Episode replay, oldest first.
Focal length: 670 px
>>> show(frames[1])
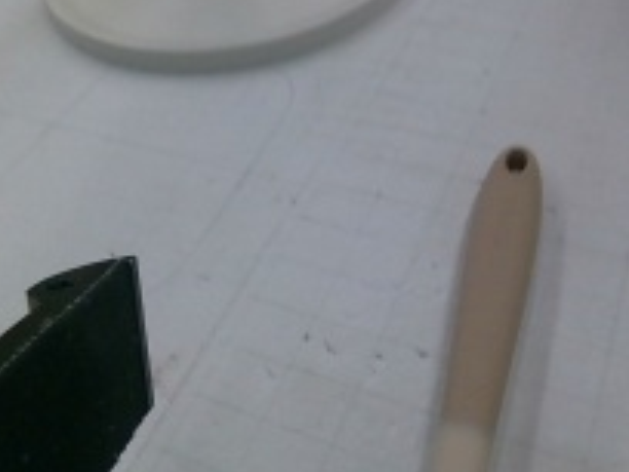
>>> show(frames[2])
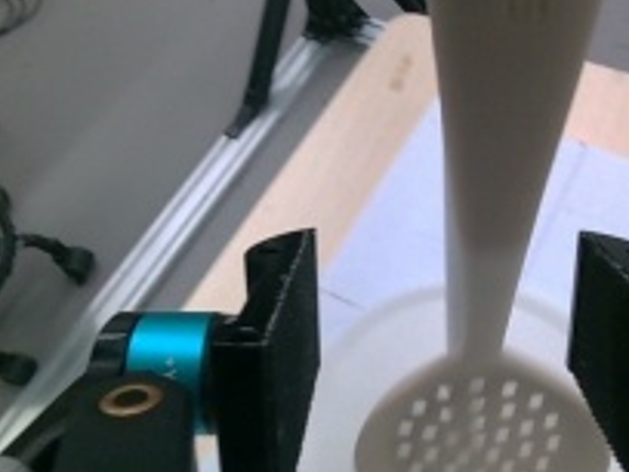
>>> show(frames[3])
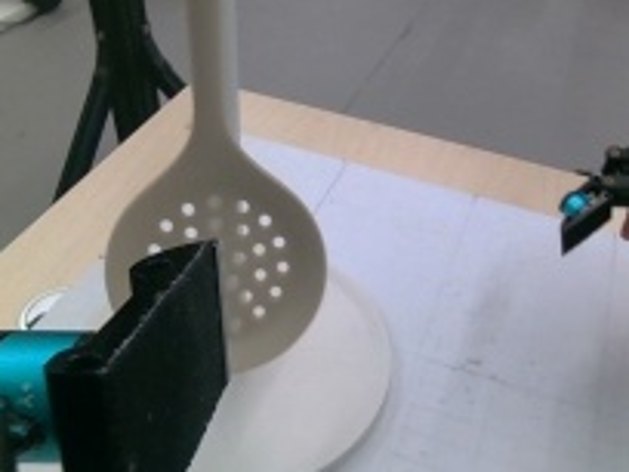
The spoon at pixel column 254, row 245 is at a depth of 13 inches.
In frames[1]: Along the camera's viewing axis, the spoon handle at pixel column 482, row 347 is 8 inches out.
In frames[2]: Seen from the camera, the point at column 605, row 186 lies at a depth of 19 inches.
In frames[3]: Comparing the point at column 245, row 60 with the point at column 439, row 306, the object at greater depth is the point at column 245, row 60.
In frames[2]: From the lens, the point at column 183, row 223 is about 53 inches away.
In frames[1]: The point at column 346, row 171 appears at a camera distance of 11 inches.
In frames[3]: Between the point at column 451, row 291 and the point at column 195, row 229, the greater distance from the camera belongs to the point at column 451, row 291.
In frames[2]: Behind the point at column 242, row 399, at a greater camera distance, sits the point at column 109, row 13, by 64 inches.
